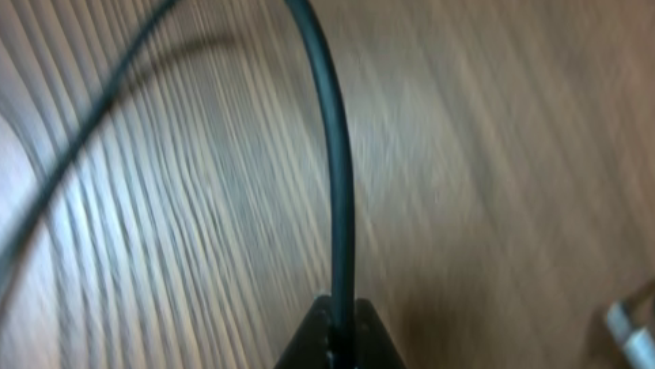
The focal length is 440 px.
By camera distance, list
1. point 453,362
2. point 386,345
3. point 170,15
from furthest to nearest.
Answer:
point 170,15 > point 453,362 > point 386,345

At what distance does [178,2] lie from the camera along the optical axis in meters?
0.147

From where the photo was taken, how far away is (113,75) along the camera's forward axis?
145 mm

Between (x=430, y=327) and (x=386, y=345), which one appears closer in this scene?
(x=386, y=345)

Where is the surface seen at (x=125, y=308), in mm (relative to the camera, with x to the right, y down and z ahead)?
(-60, 37, 136)

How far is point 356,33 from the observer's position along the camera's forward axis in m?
0.141

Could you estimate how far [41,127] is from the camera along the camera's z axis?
0.146 metres

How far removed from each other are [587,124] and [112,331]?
0.517 feet

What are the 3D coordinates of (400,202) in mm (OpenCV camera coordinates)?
(22, 5, 133)

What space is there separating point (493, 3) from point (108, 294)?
152mm

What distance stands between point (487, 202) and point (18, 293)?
0.146 metres

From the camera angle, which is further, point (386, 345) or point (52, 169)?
point (52, 169)

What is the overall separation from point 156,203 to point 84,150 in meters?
0.030

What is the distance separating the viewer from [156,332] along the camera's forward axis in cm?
13.5

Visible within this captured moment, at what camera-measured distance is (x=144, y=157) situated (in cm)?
14.1

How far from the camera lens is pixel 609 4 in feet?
0.444

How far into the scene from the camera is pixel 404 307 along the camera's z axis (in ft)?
0.424

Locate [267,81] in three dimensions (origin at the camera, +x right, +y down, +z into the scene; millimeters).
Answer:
(-19, -33, 142)

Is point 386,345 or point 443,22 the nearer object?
point 386,345

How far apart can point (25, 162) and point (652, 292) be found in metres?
0.196

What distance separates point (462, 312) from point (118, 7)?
14.8 centimetres

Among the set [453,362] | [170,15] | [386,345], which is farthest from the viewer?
[170,15]

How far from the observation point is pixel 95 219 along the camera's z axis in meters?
0.140
